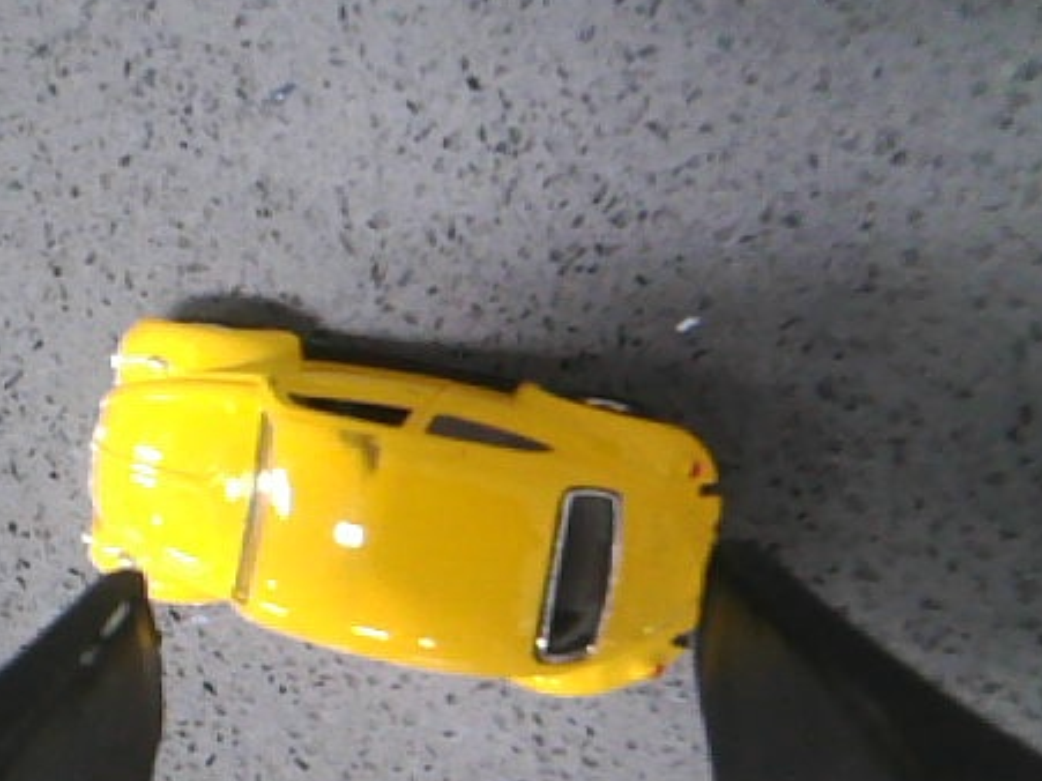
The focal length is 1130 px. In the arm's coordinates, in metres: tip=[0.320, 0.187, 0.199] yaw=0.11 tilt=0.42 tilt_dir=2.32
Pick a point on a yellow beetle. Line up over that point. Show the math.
Yellow beetle: pixel (428, 521)
Where the gripper would land: (533, 544)
Gap right in the picture ≈ -0.015 m
Gap up in the picture ≈ 0.004 m
Picture right, in the arm's axes = (cos(yaw), sin(yaw)) = (cos(0.11), sin(0.11)) = (0.994, 0.110)
Picture up, in the arm's axes = (-sin(yaw), cos(yaw)) = (-0.110, 0.994)
Move = gap right × picture right + gap up × picture up = -0.015 × (0.994, 0.110) + 0.004 × (-0.110, 0.994) = (-0.015, 0.002) m
Goal = tip + move = (0.320, 0.187) + (-0.015, 0.002) = (0.305, 0.189) m
Length of the move = √((-0.015)² + 0.002²) = 0.015 m
Lined up already (within 0.02 m)? 0.015 < 0.02, so yes
